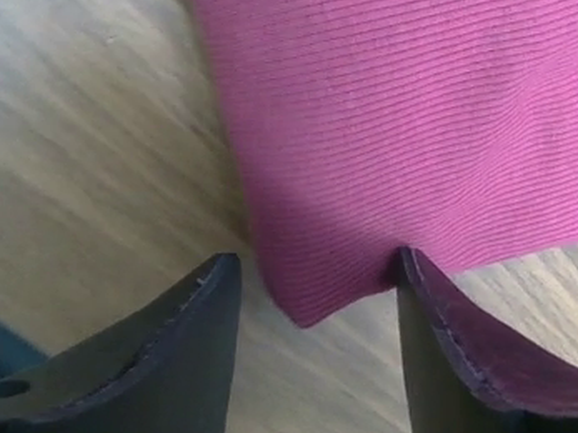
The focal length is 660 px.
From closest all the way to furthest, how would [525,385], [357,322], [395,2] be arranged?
1. [525,385]
2. [395,2]
3. [357,322]

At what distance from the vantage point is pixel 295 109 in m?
0.13

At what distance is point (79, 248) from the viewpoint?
15.0cm

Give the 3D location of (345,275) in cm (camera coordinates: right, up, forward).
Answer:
(1.2, -1.3, 14.4)

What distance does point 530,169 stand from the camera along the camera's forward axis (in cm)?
15.3

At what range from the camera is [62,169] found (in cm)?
14.4

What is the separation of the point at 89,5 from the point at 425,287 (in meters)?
0.09

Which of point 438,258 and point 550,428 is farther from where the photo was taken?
point 438,258

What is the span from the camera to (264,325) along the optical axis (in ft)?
0.55

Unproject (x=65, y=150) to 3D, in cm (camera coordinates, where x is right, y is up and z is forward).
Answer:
(-4.7, 1.4, 14.3)

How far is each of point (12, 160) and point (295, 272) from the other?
63mm

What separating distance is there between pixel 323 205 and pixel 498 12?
5.3 cm

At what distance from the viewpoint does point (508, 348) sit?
0.09 metres

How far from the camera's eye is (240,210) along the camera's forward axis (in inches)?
6.16

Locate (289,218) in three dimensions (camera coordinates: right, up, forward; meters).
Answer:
(0.000, 0.000, 0.137)

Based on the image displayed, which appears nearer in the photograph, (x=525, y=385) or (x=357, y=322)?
(x=525, y=385)

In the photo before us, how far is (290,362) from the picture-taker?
0.17 m

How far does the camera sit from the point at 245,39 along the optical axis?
0.410 feet

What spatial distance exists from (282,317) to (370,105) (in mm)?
64

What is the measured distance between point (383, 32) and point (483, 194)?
0.159ft

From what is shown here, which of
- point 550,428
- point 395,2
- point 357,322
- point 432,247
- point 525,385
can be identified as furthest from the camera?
point 357,322

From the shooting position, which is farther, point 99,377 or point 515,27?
point 515,27

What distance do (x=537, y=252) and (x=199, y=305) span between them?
0.10m
